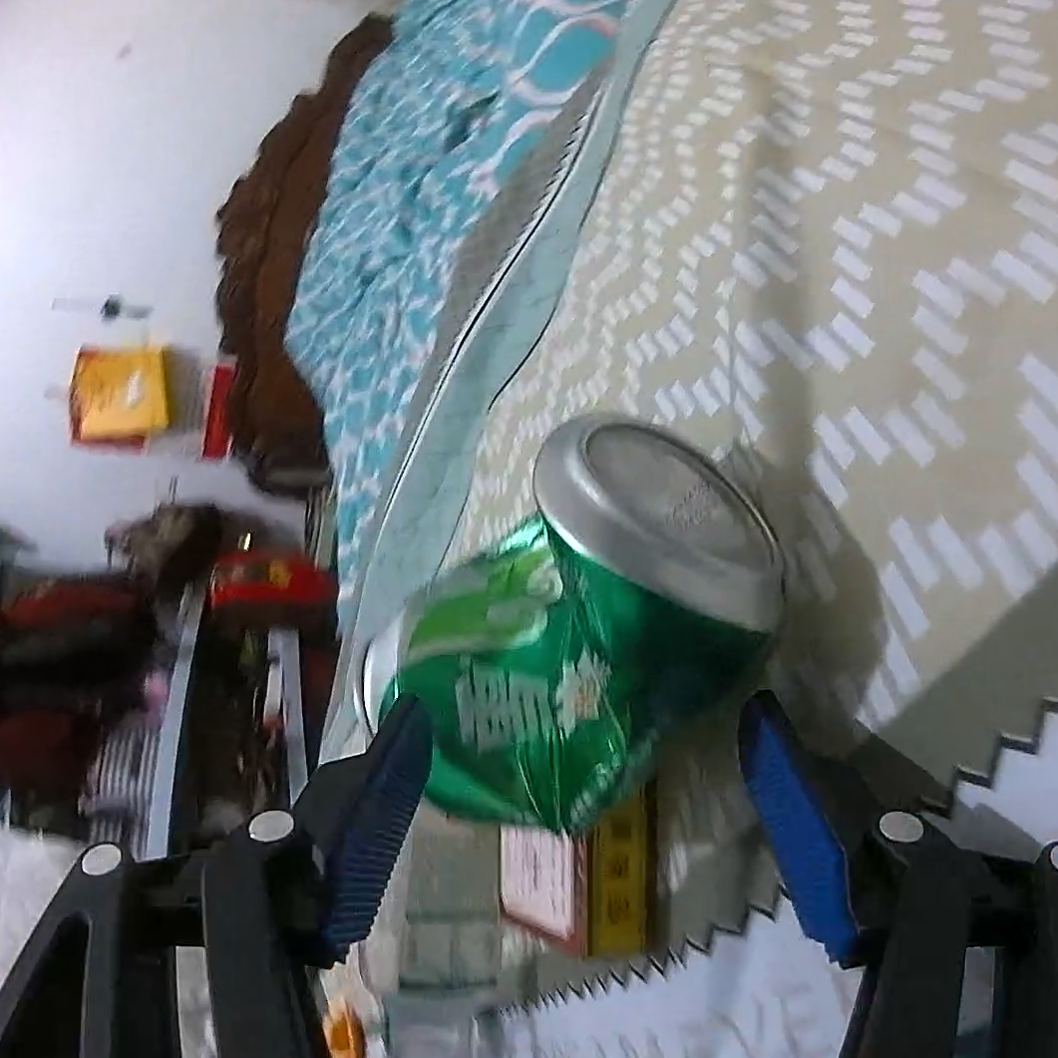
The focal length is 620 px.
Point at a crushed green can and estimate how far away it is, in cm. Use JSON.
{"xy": [574, 638], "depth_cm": 11.0}
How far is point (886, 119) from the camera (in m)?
0.11
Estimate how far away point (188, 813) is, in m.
1.29
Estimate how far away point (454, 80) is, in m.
0.74
